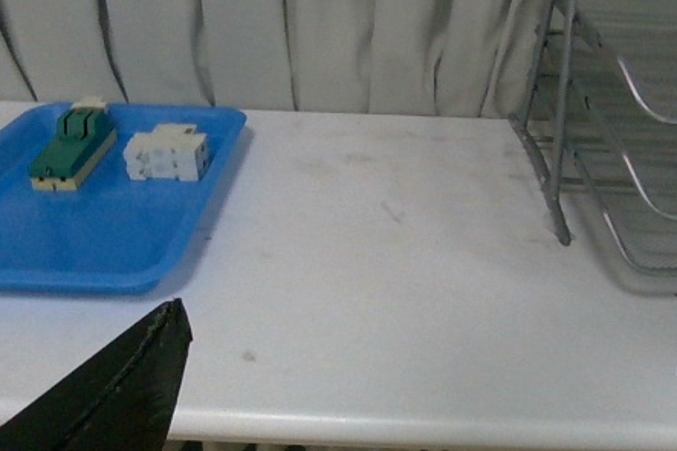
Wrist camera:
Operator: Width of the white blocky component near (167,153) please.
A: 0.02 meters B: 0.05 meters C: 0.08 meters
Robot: C
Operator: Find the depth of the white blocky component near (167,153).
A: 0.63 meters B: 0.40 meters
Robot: A
